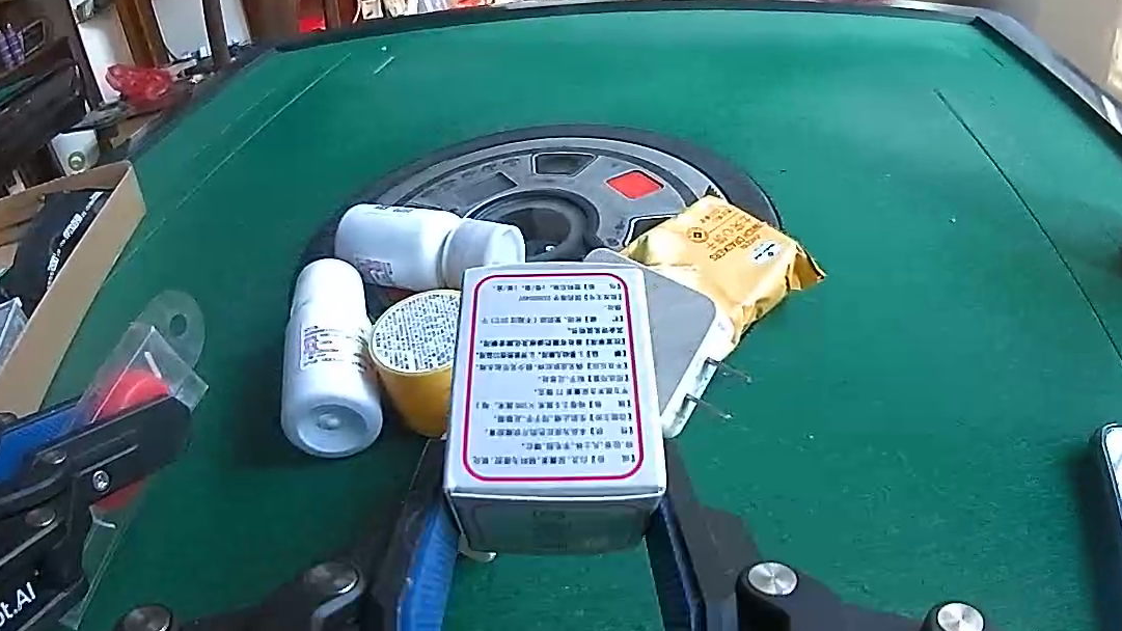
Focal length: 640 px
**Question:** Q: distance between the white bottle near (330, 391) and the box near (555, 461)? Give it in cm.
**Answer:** 11.9

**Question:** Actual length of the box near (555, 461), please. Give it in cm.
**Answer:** 5.2

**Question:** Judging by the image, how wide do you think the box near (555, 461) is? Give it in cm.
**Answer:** 3.3

